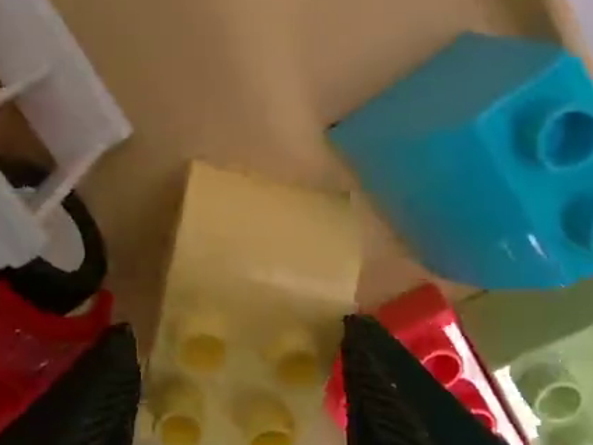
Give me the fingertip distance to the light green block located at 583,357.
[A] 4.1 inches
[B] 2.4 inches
[B]
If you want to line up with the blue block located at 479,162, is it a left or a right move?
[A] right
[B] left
[A]
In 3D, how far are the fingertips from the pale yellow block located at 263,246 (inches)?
0.8 inches.
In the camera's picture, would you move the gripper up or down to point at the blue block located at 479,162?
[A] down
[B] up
[B]
